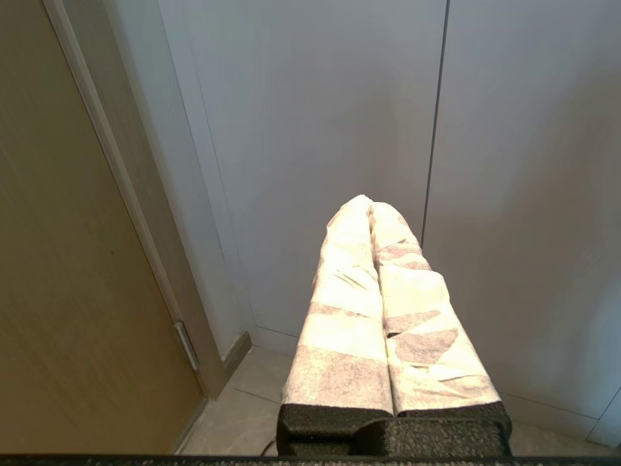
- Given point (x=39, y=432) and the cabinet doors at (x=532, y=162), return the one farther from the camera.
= point (x=39, y=432)
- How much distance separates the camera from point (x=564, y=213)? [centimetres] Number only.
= 62.4
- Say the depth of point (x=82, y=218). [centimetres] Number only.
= 73.4
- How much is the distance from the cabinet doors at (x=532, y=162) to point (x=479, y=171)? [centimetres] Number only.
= 7.8
